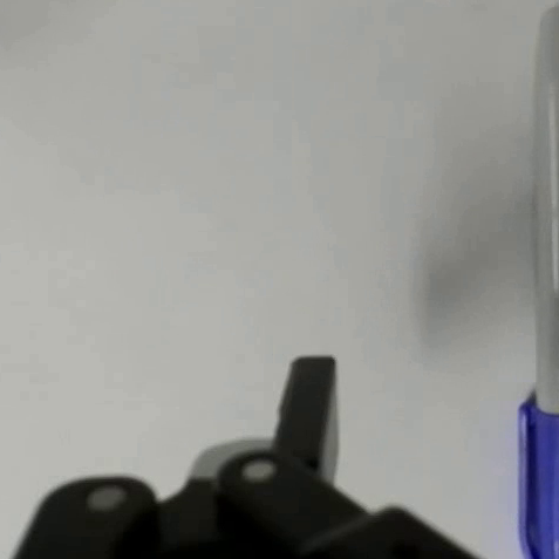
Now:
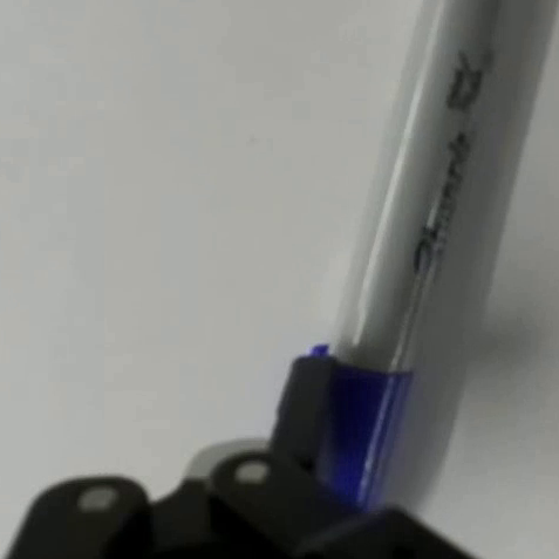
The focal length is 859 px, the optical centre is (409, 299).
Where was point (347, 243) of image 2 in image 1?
[521, 310]
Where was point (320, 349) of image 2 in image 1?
[531, 401]
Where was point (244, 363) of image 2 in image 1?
[464, 436]
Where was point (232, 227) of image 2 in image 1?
[427, 327]
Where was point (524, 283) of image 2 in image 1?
out of view
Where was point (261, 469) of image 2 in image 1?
on the gripper
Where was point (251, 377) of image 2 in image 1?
[472, 446]
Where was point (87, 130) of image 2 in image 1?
[294, 286]
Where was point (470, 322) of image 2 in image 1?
out of view
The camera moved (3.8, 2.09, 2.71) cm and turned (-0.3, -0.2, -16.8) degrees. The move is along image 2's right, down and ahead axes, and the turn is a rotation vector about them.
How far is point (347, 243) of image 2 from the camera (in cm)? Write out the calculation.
Same point in image 1: (521, 310)
Lens distortion: small
Corrected for the turn = (521, 310) rotated by (0.3, 0.2, 16.8) degrees = (517, 338)
Disparity in x = 517 − 347 = 170 px
Pixels from centre = 517 − 409 = 108 px
Depth = (focal length × move right − pixels from centre × move ahead) / disparity = (859 × 3.8 − 108 × 2.71) / 170 = (3264.2 − 292.68) / 170 = 2971.52 / 170 = 17.5 cm
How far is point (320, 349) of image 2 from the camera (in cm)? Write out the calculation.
Same point in image 1: (531, 401)
Lens distortion: small
Corrected for the turn = (531, 401) rotated by (0.3, 0.2, 16.8) degrees = (500, 428)
Disparity in x = 500 − 320 = 180 px
Pixels from centre = 500 − 409 = 91 px
Depth = (focal length × move right − pixels from centre × move ahead) / disparity = (859 × 3.8 − 91 × 2.71) / 180 = (3264.2 − 246.61) / 180 = 3017.59 / 180 = 16.8 cm
